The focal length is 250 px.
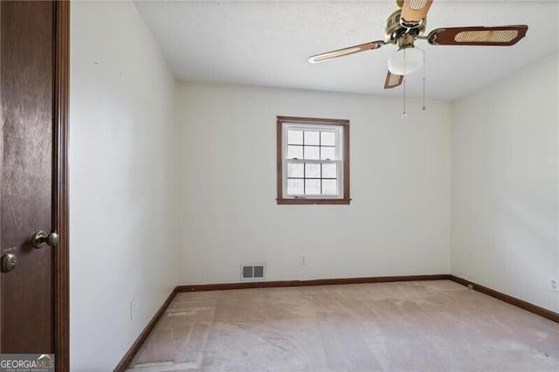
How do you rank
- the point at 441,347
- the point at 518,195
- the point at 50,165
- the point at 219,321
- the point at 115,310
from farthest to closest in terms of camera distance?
the point at 518,195 → the point at 219,321 → the point at 441,347 → the point at 115,310 → the point at 50,165

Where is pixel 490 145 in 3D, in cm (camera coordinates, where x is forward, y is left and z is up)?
(302, -252, 48)

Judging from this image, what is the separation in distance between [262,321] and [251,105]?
95.6 inches

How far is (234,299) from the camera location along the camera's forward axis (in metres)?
2.78

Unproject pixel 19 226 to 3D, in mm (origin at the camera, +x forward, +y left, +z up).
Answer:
(894, 919, -144)

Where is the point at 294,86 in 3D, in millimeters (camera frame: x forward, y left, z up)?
(3141, -190, 1243)

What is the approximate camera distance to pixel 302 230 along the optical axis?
3.26 m

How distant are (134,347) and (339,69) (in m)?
3.06

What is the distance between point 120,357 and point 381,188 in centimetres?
319

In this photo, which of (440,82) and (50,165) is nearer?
(50,165)

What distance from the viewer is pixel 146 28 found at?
202 cm

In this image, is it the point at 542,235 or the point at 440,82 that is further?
the point at 440,82

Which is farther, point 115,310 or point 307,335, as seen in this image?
point 307,335

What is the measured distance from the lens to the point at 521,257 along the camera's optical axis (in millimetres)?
2672

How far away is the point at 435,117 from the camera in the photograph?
11.7 ft

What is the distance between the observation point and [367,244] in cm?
337

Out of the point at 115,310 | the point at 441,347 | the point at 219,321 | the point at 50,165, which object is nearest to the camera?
the point at 50,165

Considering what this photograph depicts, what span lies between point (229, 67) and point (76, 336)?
2.51 metres

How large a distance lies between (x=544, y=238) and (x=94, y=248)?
3756 millimetres

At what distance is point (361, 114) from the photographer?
11.2 feet

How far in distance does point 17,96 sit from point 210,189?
2253 mm

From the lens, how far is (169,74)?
8.89 feet

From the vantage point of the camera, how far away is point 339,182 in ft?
11.2
